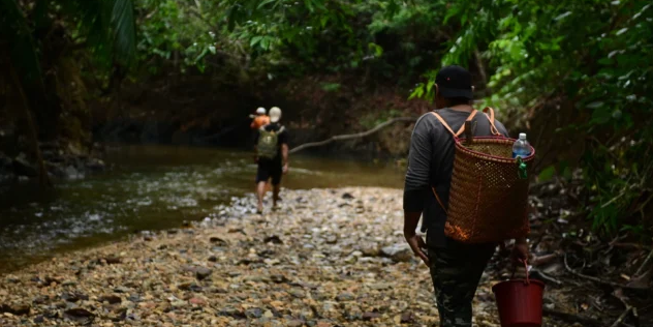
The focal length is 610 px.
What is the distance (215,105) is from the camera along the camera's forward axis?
1321 inches

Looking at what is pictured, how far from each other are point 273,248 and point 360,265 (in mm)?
1291

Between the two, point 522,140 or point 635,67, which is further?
point 635,67

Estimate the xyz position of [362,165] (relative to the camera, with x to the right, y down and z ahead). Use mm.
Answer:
(1389, 61, 23865)

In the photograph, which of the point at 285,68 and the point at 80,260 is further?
the point at 285,68

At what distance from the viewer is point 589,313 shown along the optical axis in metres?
4.99

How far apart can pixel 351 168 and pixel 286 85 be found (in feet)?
35.3

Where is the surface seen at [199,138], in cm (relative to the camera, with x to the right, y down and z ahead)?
(-704, -141, 3385)

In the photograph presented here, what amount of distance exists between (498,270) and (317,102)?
25255mm

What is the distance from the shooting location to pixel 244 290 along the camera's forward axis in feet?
18.3

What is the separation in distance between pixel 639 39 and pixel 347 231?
18.2 feet

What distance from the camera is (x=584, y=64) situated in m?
6.87

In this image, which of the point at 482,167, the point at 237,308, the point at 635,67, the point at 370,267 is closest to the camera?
the point at 482,167

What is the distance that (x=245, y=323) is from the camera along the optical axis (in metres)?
4.58

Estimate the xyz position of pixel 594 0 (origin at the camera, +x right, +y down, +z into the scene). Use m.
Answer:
(2.63, -1.59, 6.03)

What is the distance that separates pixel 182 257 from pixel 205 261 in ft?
1.17

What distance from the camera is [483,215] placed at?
2.98 m

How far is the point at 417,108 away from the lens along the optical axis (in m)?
29.0

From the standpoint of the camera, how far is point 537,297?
3185mm

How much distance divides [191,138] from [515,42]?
93.9 ft

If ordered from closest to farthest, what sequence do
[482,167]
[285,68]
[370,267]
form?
[482,167], [370,267], [285,68]

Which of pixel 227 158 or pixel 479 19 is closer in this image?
pixel 479 19

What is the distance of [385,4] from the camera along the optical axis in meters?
5.95
